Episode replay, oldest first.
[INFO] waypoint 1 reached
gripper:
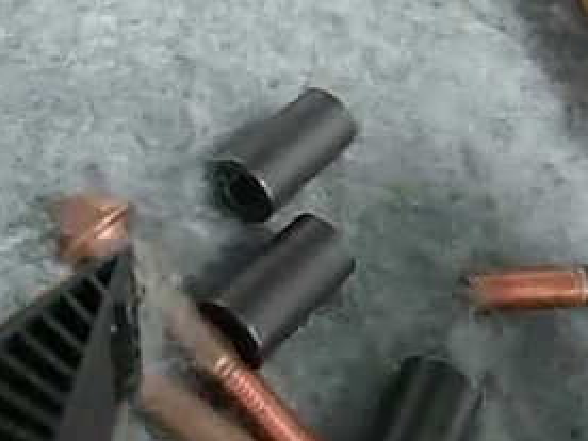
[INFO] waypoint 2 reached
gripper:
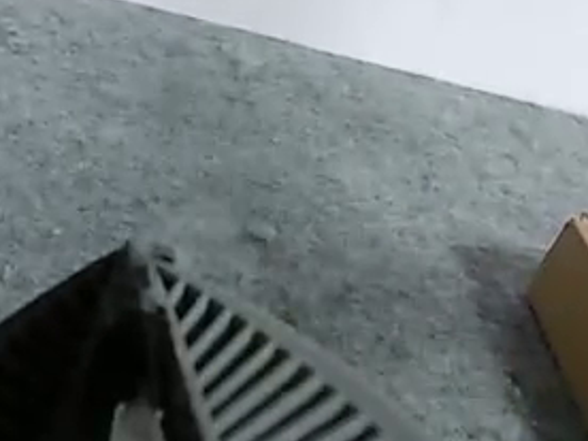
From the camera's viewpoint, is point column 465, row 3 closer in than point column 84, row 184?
Nope.
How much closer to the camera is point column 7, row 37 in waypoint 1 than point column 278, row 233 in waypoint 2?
142 millimeters.
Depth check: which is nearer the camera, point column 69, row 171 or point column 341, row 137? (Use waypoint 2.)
Point column 69, row 171.
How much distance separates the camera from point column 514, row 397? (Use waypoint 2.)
340 millimeters.
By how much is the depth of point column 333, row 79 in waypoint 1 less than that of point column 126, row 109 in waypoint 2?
144 millimeters.
